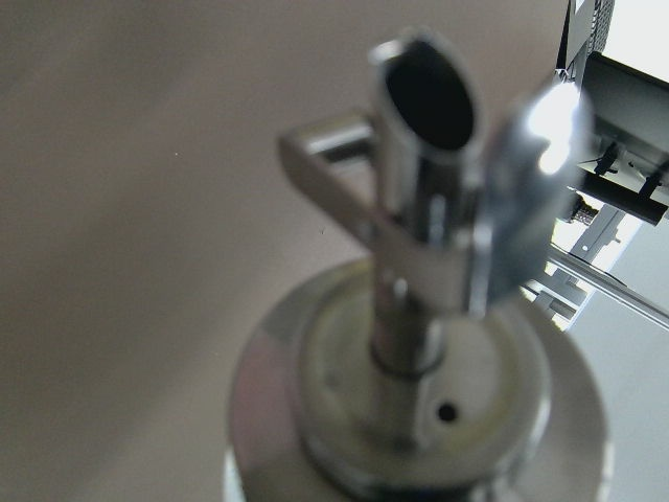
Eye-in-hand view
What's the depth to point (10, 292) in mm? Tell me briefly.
Maybe 241 millimeters.
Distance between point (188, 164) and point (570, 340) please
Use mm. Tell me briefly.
225 millimeters or so.
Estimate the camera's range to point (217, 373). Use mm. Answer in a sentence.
It's roughly 440 millimeters from the lens.
